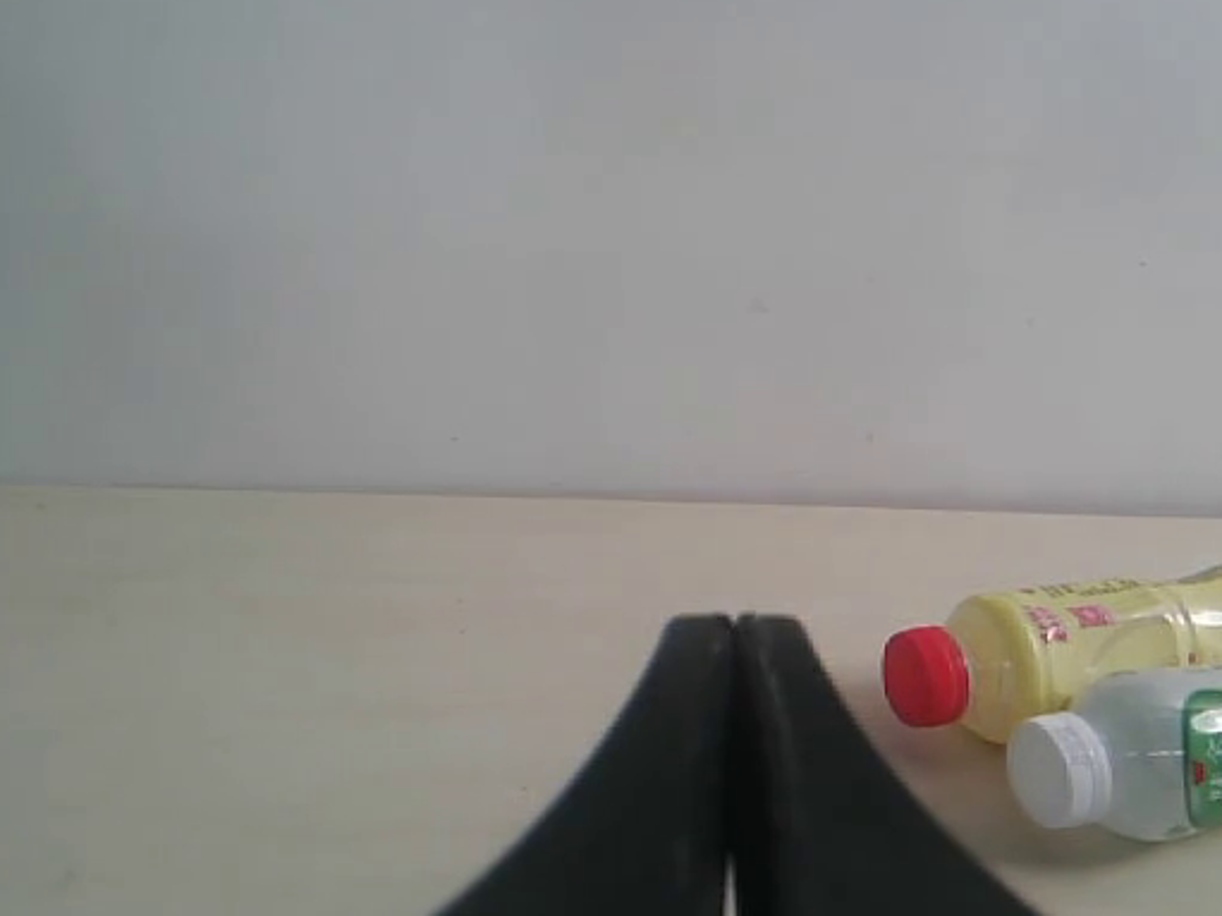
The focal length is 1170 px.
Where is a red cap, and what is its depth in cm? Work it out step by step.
Pixel: (924, 670)
Endpoints: (913, 628), (938, 725)
Apparent size = √((938 - 913)² + (725 - 628)²) = 100 px
True size ≈ 4.1 cm
Distance from the camera = focal length · true size / apparent size = 1170 · 4.1 / 100 = 48.0 cm
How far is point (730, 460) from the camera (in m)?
0.728
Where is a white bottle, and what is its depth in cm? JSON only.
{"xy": [1163, 754], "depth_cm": 43.6}
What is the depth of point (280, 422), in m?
0.676
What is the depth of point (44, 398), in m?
0.652
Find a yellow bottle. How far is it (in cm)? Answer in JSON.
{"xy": [1010, 658], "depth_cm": 48.9}
